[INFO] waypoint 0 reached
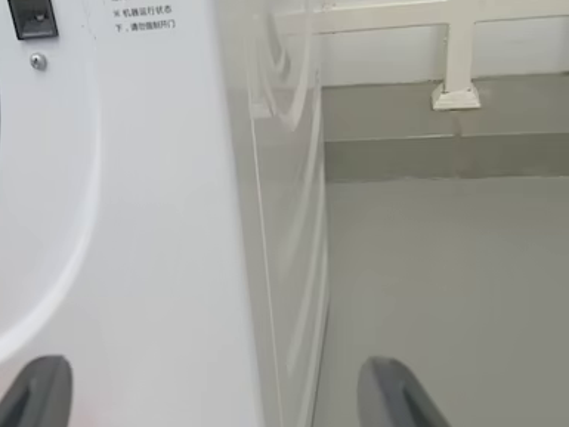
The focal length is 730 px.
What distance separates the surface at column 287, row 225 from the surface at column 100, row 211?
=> about 170 millimetres
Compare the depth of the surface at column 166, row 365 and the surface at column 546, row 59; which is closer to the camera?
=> the surface at column 166, row 365
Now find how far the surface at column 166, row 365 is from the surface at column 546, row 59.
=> about 904 millimetres
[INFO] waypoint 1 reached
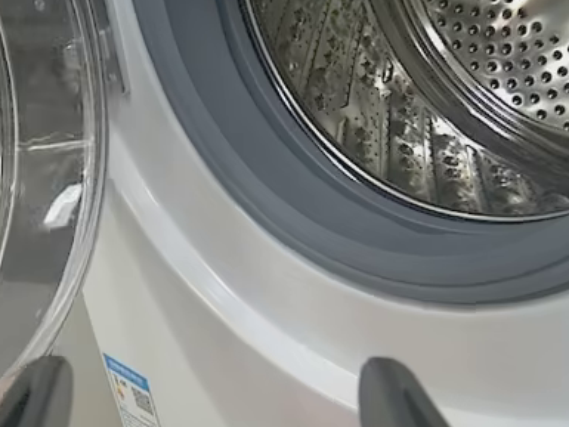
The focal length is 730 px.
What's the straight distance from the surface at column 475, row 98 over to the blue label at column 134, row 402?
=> about 403 millimetres
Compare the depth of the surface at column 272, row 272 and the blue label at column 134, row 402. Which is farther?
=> the blue label at column 134, row 402
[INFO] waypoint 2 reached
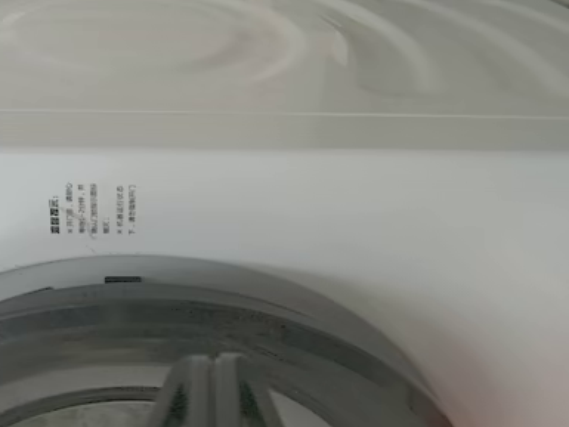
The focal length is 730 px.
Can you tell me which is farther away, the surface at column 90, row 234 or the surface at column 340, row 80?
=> the surface at column 340, row 80
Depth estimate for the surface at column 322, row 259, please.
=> about 387 millimetres
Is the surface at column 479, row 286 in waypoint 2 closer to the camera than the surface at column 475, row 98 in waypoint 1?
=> yes
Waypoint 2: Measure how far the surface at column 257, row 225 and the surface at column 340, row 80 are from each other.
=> about 139 millimetres
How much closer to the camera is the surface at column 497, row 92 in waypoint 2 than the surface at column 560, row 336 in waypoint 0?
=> 294 millimetres
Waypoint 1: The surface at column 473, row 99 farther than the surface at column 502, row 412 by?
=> about 304 millimetres
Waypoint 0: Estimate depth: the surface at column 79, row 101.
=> about 351 millimetres
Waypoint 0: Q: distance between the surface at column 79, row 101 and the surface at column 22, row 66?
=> about 33 millimetres
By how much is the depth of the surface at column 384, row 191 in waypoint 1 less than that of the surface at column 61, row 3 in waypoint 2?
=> 152 millimetres
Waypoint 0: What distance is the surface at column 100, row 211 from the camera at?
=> about 361 millimetres
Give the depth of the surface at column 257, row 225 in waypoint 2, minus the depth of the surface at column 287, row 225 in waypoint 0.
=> -132 millimetres
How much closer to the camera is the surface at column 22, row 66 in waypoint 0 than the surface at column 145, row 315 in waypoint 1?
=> 187 millimetres
